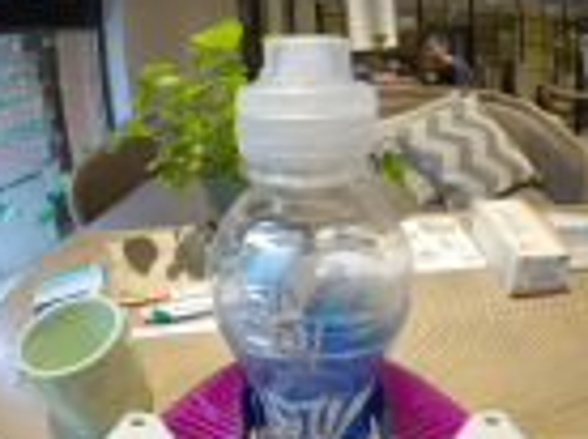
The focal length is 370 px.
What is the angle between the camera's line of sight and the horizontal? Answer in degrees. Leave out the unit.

24

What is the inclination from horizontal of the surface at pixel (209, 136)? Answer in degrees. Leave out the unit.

62

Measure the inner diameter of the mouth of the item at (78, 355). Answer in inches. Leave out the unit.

4

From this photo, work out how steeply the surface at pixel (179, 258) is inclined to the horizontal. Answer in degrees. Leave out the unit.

26

